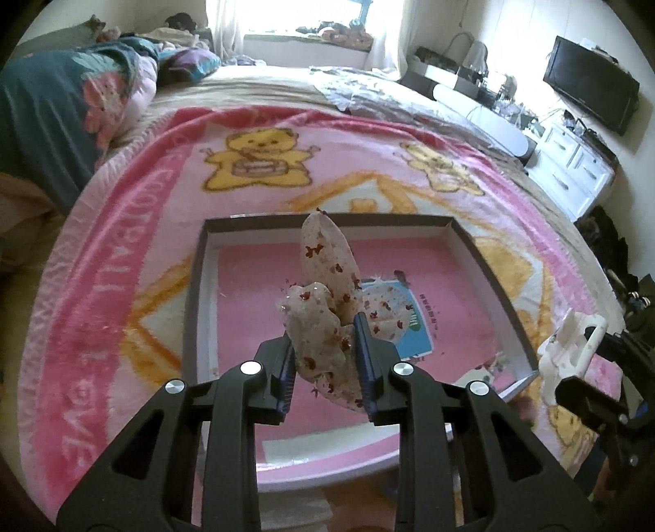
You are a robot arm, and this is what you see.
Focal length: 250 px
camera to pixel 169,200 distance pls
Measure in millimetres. 285
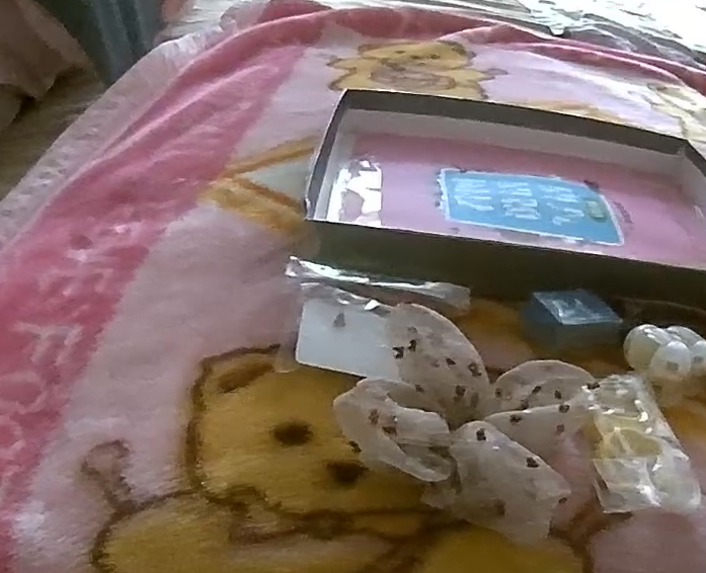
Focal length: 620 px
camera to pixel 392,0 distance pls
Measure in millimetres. 1070
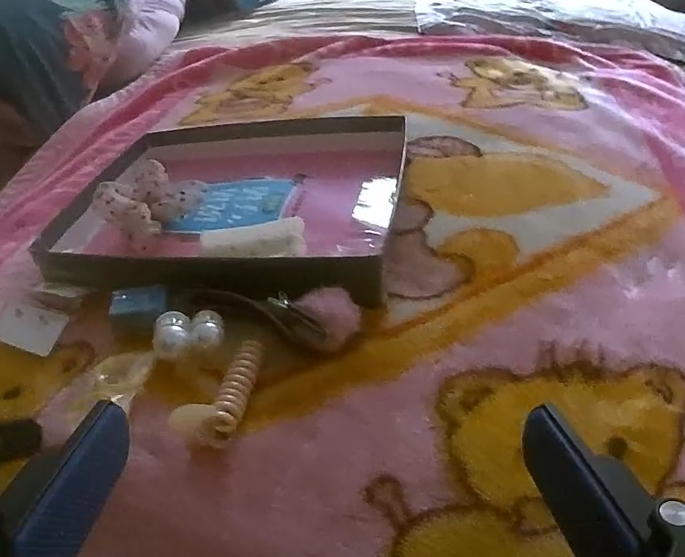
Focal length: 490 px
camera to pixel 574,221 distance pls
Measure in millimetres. 363
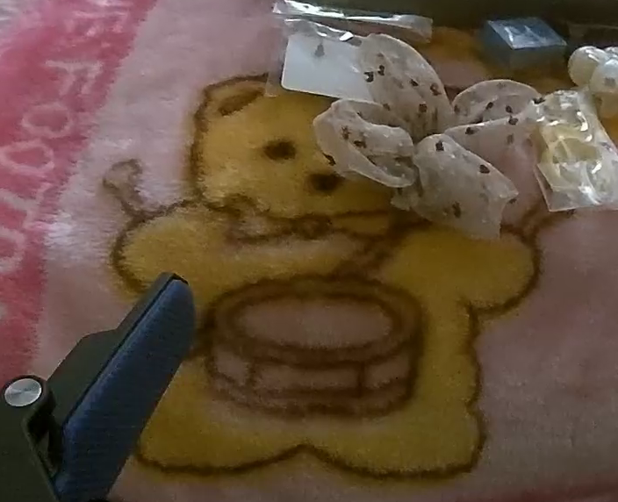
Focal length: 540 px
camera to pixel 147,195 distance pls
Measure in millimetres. 252
